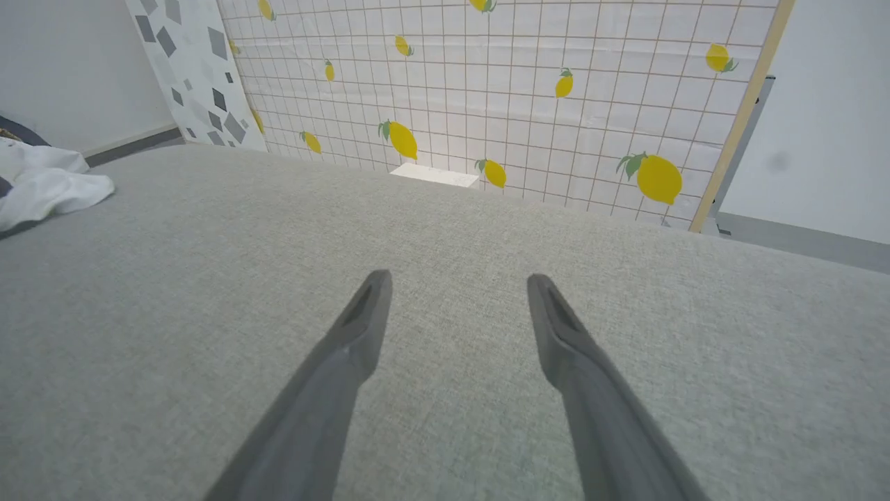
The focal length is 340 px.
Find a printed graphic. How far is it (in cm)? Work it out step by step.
Position in the image: (659, 179)
Opposite edges: (621, 159), (679, 190)
Span in pixels = sqrt((679 - 621)^2 + (190 - 159)^2) = 66 px
Physical span: about 11.4 cm
Distance = focal length * physical span / span in pixels = 340 * 11.4 / 66 = 58.7 cm
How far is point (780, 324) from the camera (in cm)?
14.8
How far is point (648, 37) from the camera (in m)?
0.511
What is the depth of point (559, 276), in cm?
17.3
